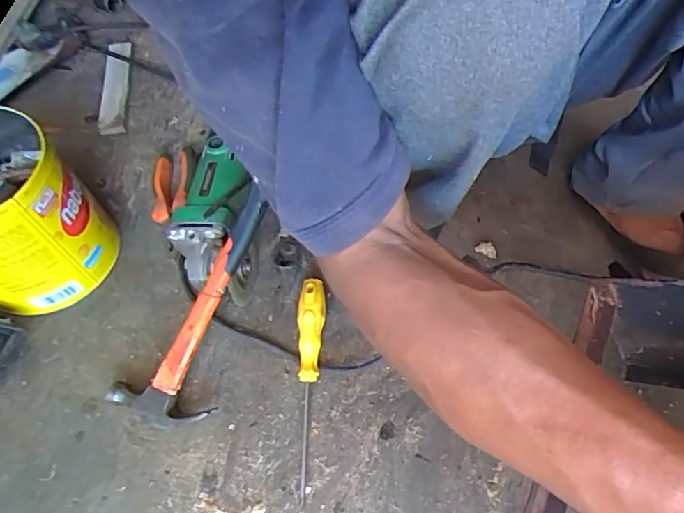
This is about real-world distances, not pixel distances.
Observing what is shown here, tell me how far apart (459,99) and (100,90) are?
737mm

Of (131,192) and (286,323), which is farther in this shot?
(131,192)

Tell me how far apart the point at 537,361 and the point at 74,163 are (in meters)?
0.65

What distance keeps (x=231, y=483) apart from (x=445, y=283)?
320 mm

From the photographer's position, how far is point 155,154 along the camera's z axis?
0.71 metres

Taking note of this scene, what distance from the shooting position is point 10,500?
17.63 inches

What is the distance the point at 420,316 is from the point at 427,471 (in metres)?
0.28

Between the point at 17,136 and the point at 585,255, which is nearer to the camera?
the point at 585,255

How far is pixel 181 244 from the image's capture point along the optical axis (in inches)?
21.31

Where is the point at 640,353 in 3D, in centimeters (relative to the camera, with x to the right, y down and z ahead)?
(22.4, 7.3, 34.8)

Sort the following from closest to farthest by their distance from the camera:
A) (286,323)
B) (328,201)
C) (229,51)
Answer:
(229,51) < (328,201) < (286,323)

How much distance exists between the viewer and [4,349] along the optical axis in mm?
505

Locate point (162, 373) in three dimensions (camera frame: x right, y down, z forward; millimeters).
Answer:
(-166, 109, 472)

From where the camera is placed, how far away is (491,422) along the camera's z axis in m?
0.21

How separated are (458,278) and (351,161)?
0.08m

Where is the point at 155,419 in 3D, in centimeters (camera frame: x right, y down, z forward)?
(-16.9, 15.0, 46.6)

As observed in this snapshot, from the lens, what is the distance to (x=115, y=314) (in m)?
0.55

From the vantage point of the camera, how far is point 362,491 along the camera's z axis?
1.464ft

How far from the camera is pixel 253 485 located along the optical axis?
0.45 m

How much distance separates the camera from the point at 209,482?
454 mm

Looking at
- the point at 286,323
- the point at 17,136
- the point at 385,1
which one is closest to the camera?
the point at 385,1

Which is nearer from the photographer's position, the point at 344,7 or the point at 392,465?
the point at 344,7

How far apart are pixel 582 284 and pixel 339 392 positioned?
30.2cm
